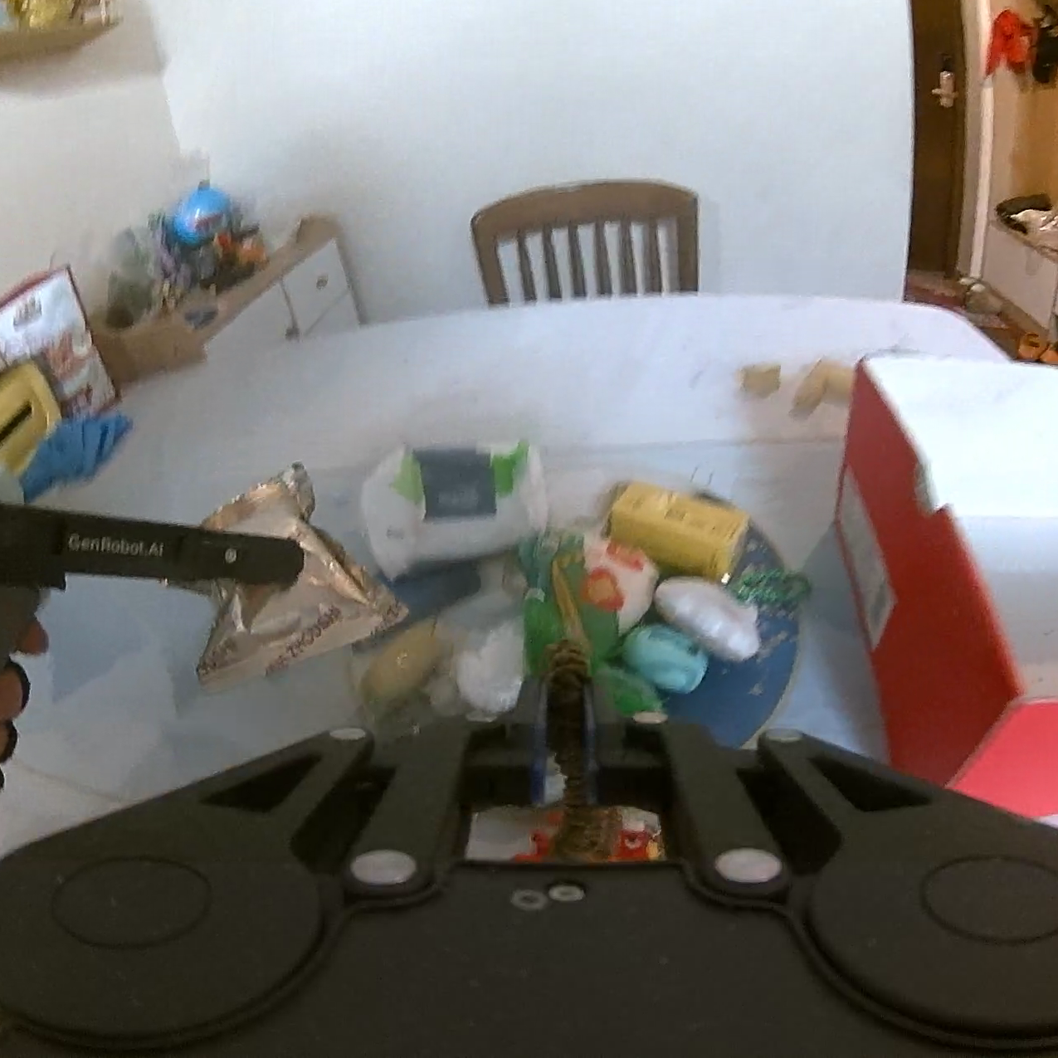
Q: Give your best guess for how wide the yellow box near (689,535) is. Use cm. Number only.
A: 4.3
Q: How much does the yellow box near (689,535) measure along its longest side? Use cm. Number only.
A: 7.4
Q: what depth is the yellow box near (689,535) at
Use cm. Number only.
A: 31.7
